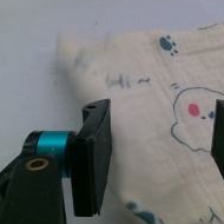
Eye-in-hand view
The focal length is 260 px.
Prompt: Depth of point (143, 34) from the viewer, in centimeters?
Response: approx. 19.2cm

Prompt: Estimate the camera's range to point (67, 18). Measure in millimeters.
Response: approx. 196mm

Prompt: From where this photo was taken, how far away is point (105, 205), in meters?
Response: approx. 0.123m

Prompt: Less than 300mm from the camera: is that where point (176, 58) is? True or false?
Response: true

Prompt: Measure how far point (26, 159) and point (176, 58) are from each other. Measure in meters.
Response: approx. 0.139m

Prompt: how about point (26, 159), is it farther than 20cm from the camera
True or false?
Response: false

